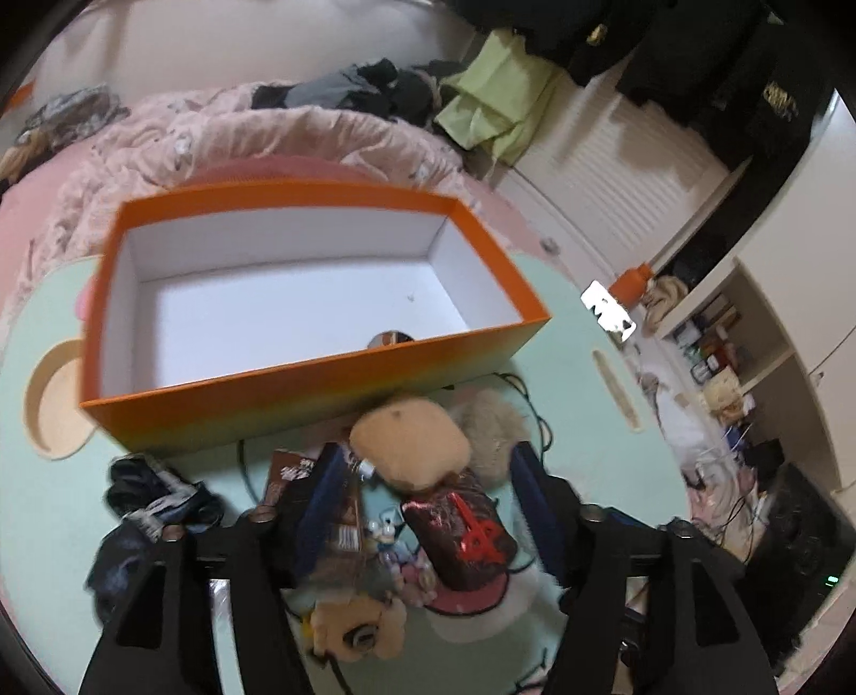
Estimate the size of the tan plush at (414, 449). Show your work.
Real span ≈ 4.5 cm
Edges: (381, 407), (439, 481)
Span in pixels = √((439 - 381)² + (481 - 407)²) = 94 px
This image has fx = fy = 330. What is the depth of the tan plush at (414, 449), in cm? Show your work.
Depth = focal length × real span / span in pixels = 330 × 4.5 / 94 = 15.8 cm
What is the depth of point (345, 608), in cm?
9.9
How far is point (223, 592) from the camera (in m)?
0.097
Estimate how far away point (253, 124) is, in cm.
35.0
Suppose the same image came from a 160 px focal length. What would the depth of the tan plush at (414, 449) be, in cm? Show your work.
Depth = focal length × real span / span in pixels = 160 × 4.5 / 94 = 7.7 cm
